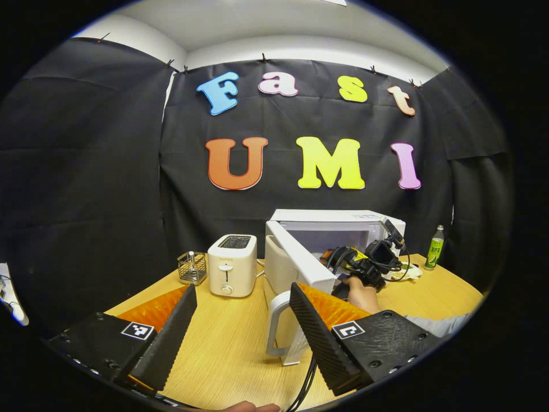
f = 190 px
Q1. I need to know: is pixel (214, 316) nearer the camera than the wooden table at (227, 343) is? Reply YES or NO.
A1. NO

Q2. Is the distance from the camera to pixel (213, 254) greater than the distance to pixel (235, 232)? Reply YES or NO.
A2. NO

Q3. Pixel (295, 86) — depth in cm? Use a full sentence.
A3. The camera's distance to pixel (295, 86) comes out to 83.1 centimeters.

Q4. Give me the range from the camera to the toaster at (232, 272). Give it in cm. Use a full sentence.
A4. Measured from the camera, the toaster at (232, 272) is 42.4 centimeters away.

Q5. How much more remote from the camera is pixel (383, 113) than pixel (230, 298) in cm? Use a full sentence.
A5. Seen from the camera, pixel (383, 113) lies further off than pixel (230, 298) by about 38.2 centimeters.

Q6. Tell me how far into the scene pixel (330, 159) sits, measured from the camera. Give it in cm. Use a full sentence.
A6. From where the picture was taken, pixel (330, 159) is about 84.3 centimeters away.

